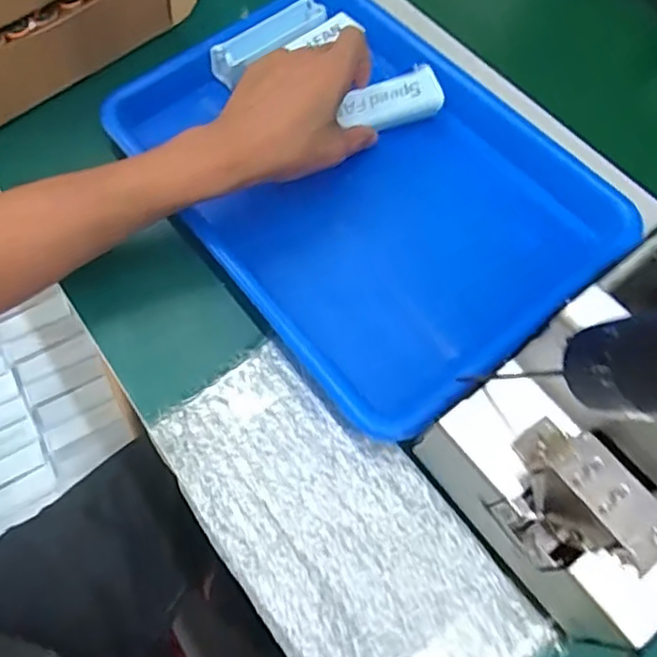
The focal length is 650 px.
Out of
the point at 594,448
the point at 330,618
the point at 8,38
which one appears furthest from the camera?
the point at 8,38

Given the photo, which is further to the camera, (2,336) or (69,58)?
(2,336)

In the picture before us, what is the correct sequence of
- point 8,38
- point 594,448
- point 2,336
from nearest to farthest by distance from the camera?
point 594,448 < point 8,38 < point 2,336

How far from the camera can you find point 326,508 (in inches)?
16.02

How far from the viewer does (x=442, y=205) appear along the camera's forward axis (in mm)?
504

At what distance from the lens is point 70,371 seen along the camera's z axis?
817mm

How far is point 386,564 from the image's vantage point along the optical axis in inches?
15.74

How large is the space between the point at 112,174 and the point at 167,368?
13.3 cm

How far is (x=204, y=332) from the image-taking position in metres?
0.441

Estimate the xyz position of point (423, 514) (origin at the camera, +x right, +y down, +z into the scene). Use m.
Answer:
(0.052, 0.106, 0.411)

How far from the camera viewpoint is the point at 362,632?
0.385 m

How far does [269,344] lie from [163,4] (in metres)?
0.304

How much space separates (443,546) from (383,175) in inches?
10.12

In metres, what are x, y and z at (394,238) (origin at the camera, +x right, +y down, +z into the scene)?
(0.048, -0.071, 0.508)

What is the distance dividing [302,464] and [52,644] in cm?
28.3

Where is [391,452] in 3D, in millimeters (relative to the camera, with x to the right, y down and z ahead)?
(35, 73, 422)

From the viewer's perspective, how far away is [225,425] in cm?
41.7

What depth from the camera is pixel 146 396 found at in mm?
422

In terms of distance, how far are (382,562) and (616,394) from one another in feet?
0.702

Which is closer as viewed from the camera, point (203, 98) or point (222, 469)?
point (222, 469)

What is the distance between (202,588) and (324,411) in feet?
2.035

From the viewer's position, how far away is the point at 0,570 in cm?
56.3

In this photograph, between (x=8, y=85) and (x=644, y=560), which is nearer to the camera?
(x=644, y=560)
